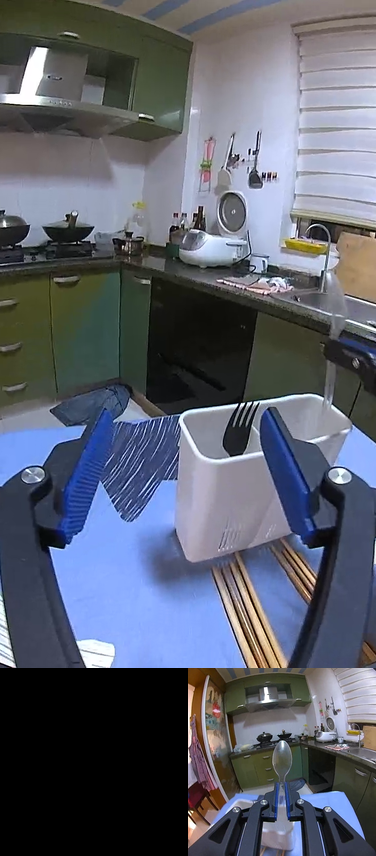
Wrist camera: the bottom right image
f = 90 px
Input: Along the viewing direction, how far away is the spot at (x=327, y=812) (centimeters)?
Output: About 6.1 centimeters from the camera.
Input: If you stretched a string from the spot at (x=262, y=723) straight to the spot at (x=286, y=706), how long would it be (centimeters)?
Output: It comes to 66.0 centimeters.
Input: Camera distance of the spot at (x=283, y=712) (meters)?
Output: It's roughly 1.832 meters from the lens.
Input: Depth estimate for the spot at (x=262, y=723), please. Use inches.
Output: It's 71.5 inches away.
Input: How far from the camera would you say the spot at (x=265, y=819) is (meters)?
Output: The spot at (x=265, y=819) sits about 0.064 meters away.
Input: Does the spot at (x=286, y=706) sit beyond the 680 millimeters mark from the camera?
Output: yes
